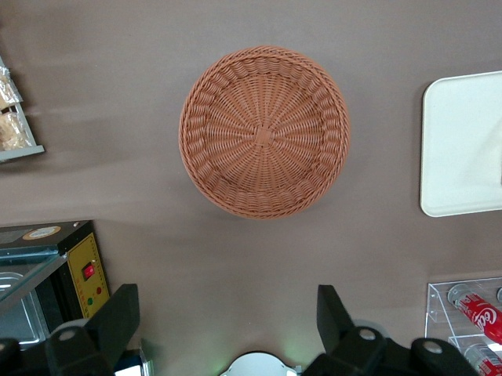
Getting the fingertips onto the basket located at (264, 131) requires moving 3.6 centimeters to the right, 9.5 centimeters up and 41.7 centimeters forward.
